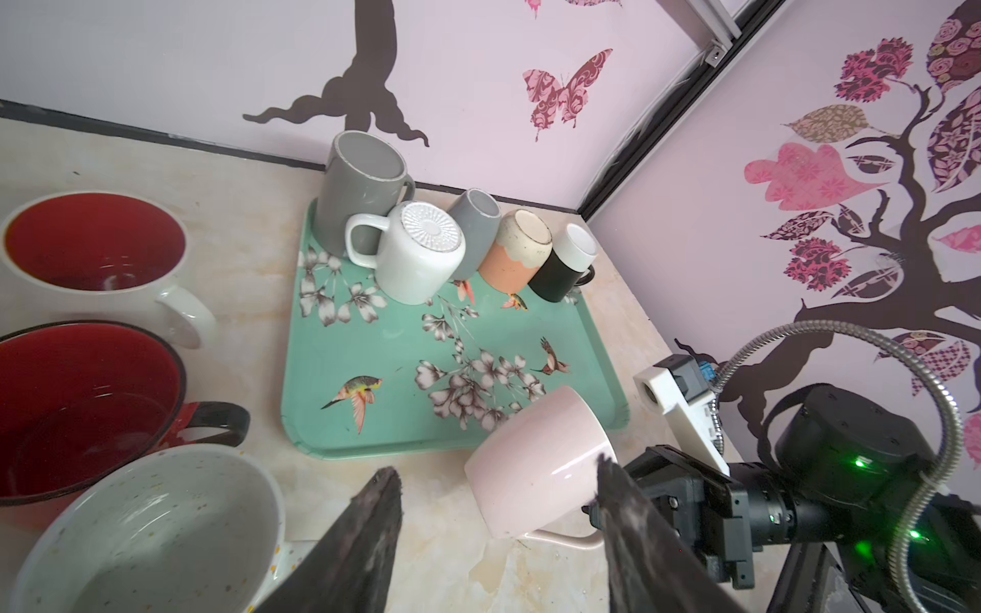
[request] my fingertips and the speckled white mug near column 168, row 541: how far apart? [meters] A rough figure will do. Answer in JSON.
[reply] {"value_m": 0.25}
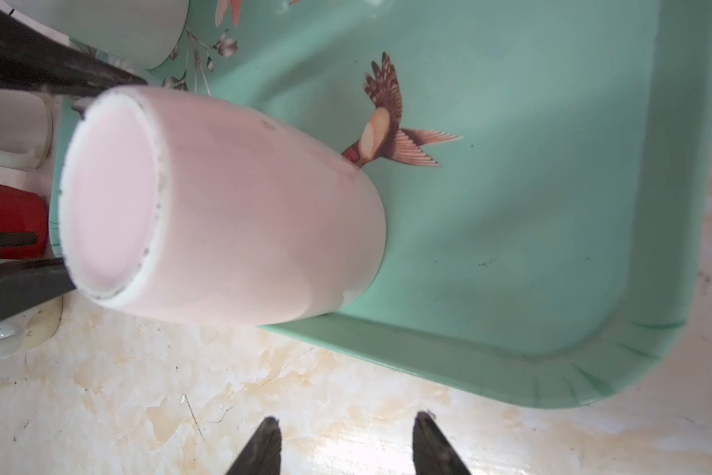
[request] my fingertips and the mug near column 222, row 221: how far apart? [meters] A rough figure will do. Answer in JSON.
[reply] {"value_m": 0.07}
